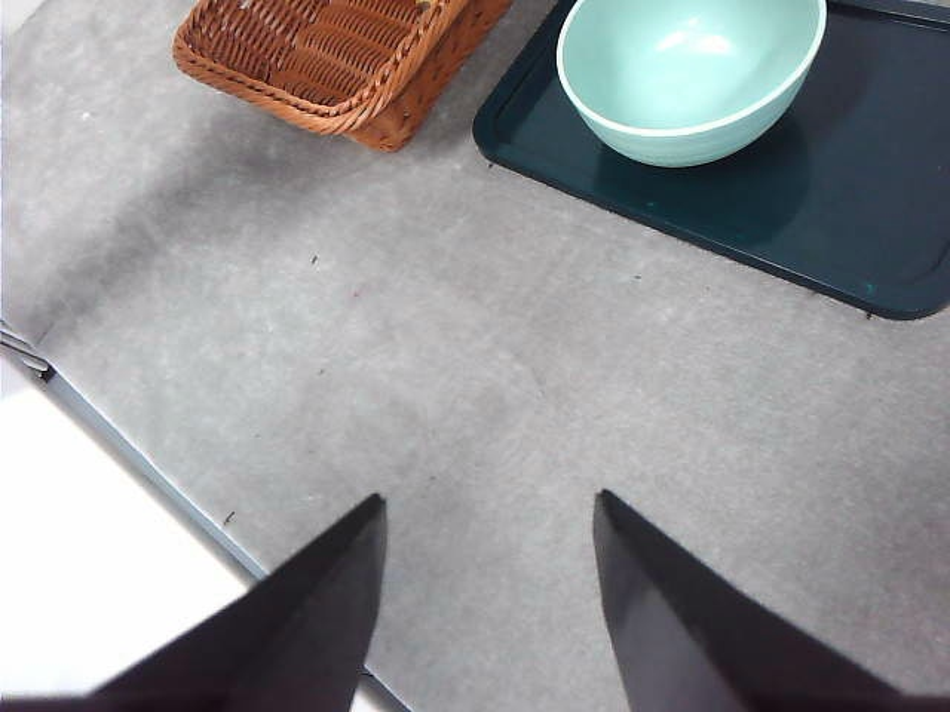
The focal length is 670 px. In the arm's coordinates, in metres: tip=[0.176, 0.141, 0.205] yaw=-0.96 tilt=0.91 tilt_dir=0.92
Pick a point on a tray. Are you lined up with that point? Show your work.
Tray: pixel (846, 208)
Spot straight below the gripper: (646, 619)
Gap right in the picture ≈ 0.111 m
Gap up in the picture ≈ 0.174 m
Picture right, in the arm's axes = (cos(yaw), sin(yaw)) = (cos(-0.96), sin(-0.96)) = (0.574, -0.819)
Picture up, in the arm's axes = (-sin(yaw), cos(yaw)) = (0.819, 0.574)
Move = gap right * picture right + gap up * picture up = 0.111 * (0.574, -0.819) + 0.174 * (0.819, 0.574) = (0.206, 0.009) m
Goal = tip + move = (0.176, 0.141) + (0.206, 0.009) = (0.382, 0.150) m
Distance to move = sqrt(0.206^2 + 0.009^2) = 0.206 m
Lined up (within 0.02 m)? 0.206 >= 0.02, so no
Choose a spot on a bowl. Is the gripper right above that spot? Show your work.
Bowl: pixel (690, 76)
Spot straight below the gripper: (646, 619)
Gap right in the picture ≈ 0.054 m
Gap up in the picture ≈ 0.273 m
Picture right, in the arm's axes = (cos(yaw), sin(yaw)) = (cos(-0.96), sin(-0.96)) = (0.574, -0.819)
Picture up, in the arm's axes = (-sin(yaw), cos(yaw)) = (0.819, 0.574)
Move = gap right * picture right + gap up * picture up = 0.054 * (0.574, -0.819) + 0.273 * (0.819, 0.574) = (0.255, 0.112) m
Goal = tip + move = (0.176, 0.141) + (0.255, 0.112) = (0.431, 0.253) m
Distance to move = sqrt(0.255^2 + 0.112^2) = 0.279 m
Lined up (within 0.02 m)? 0.279 >= 0.02, so no
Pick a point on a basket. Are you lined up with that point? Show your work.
Basket: pixel (334, 61)
Spot straight below the gripper: (646, 619)
Gap right in the picture ≈ -0.172 m
Gap up in the picture ≈ 0.363 m
Picture right, in the arm's axes = (cos(yaw), sin(yaw)) = (cos(-0.96), sin(-0.96)) = (0.574, -0.819)
Picture up, in the arm's axes = (-sin(yaw), cos(yaw)) = (0.819, 0.574)
Move = gap right * picture right + gap up * picture up = -0.172 * (0.574, -0.819) + 0.363 * (0.819, 0.574) = (0.199, 0.349) m
Goal = tip + move = (0.176, 0.141) + (0.199, 0.349) = (0.375, 0.490) m
Distance to move = sqrt(0.199^2 + 0.349^2) = 0.402 m
Lined up (within 0.02 m)? 0.402 >= 0.02, so no
